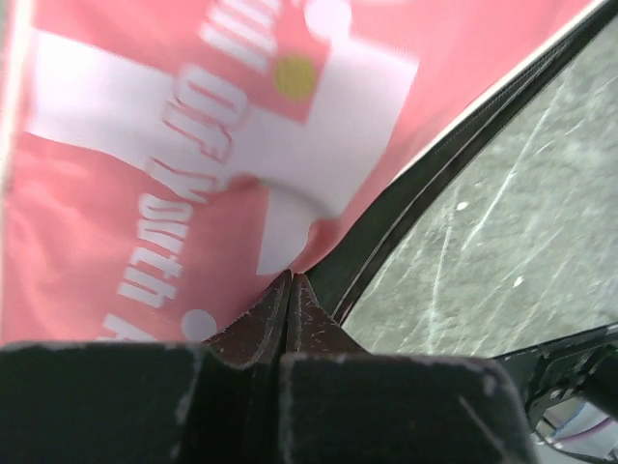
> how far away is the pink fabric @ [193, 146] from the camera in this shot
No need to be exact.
6 in
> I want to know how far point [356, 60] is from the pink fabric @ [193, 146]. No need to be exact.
3 in
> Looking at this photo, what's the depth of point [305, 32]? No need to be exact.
5 in
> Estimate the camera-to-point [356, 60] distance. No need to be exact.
6 in
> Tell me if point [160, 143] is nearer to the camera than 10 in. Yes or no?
Yes
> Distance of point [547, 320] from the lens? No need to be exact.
13 in
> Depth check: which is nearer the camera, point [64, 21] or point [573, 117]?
Point [64, 21]
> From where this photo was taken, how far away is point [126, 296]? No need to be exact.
6 in
